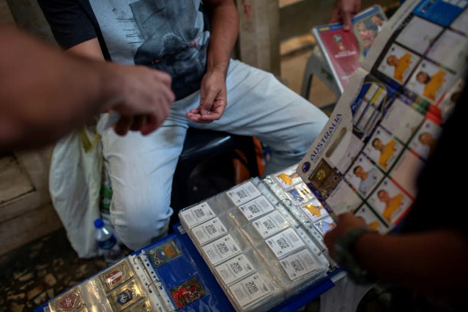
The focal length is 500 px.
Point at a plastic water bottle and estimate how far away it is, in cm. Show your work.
Location: (106, 242)
Edges: (95, 219), (115, 261)
Size in pixels = sqrt((115 - 95)^2 + (261 - 219)^2) = 47 px
Real size: about 15.3 cm
Depth = focal length * real size / size in pixels = 500 * 15.3 / 47 = 162.8 cm
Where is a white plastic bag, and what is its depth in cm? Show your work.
Location: (78, 187)
Edges: (75, 131), (80, 256)
Size in pixels = sqrt((80 - 75)^2 + (256 - 131)^2) = 125 px
Real size: about 41.4 cm
Depth = focal length * real size / size in pixels = 500 * 41.4 / 125 = 165.6 cm
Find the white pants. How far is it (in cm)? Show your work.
Location: (166, 144)
Edges: (113, 195), (298, 95)
Size in pixels = sqrt((298 - 113)^2 + (195 - 95)^2) = 210 px
Real size: about 62.0 cm
Depth = focal length * real size / size in pixels = 500 * 62.0 / 210 = 147.6 cm
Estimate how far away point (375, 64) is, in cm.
104.7
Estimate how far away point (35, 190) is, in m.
1.709
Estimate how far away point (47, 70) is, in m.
0.803
